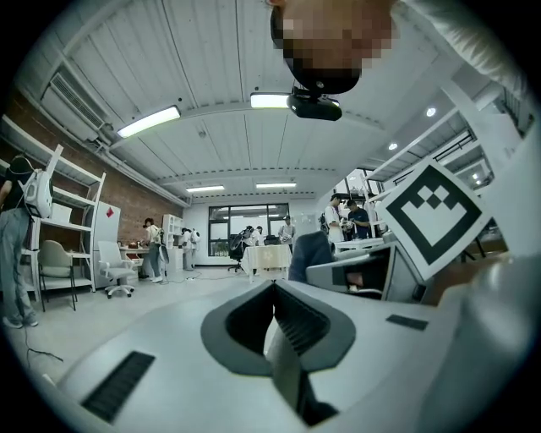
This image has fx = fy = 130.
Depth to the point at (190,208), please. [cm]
around 479.3 centimetres
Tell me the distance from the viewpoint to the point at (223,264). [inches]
around 180.3 inches
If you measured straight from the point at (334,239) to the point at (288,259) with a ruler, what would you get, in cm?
around 90.8 centimetres
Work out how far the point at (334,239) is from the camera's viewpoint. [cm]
around 207.5 centimetres
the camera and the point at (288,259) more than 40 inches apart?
yes
